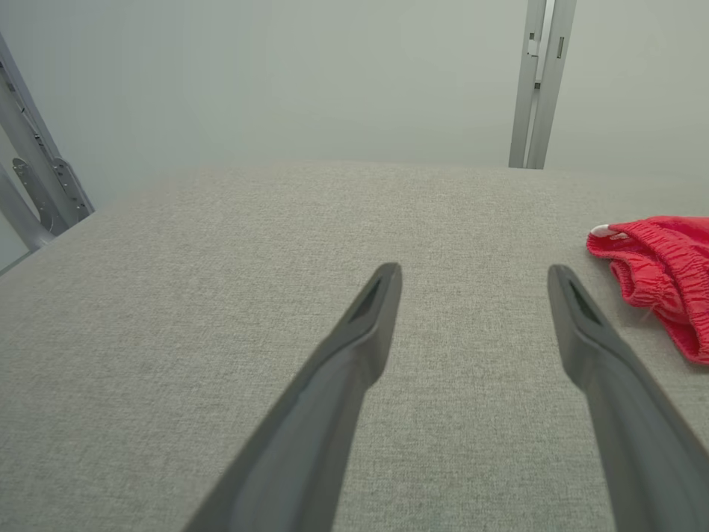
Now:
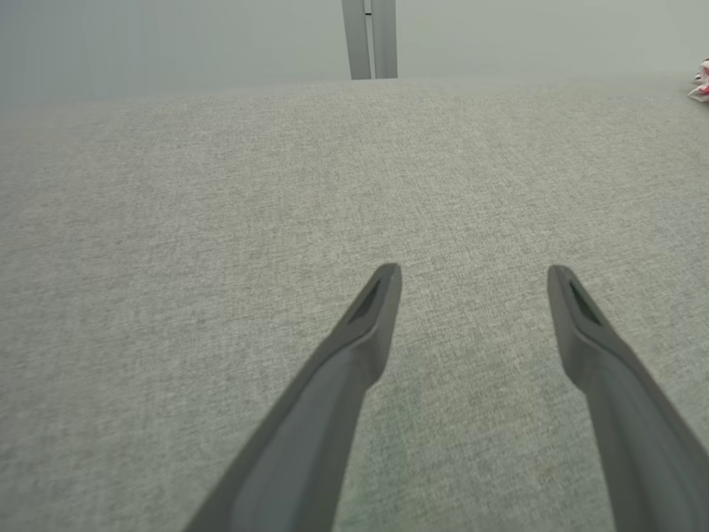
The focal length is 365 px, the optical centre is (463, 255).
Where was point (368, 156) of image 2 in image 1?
[539, 224]
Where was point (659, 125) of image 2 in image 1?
out of view
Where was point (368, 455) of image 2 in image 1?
[537, 367]
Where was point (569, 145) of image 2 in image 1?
hidden
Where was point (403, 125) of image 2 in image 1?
[560, 207]
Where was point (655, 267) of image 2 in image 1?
out of view
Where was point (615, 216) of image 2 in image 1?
hidden
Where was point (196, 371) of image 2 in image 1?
[457, 313]
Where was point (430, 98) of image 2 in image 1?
[579, 190]
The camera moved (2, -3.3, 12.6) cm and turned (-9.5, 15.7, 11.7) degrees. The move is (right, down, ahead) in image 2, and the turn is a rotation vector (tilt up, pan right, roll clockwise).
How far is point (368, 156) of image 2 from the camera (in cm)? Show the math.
Match in image 1: (539, 224)
Lens distortion: small
With the camera's turn undone = (539, 224) rotated by (9.5, -15.7, -11.7) degrees = (425, 158)
Shift in x = 425 - 368 = 57 px
Pixels from centre = 425 - 463 = -38 px
Depth = (focal length * move right - pixels from centre * move ahead) / shift = (365 * 2 - (-38) * 12.6) / 57 = (730 - (-478.8)) / 57 = 1208.8 / 57 = 21.2 cm
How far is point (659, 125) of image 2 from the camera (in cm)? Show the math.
Match in image 1: out of view, so can't triangulate
Depth ~ 28.8 cm
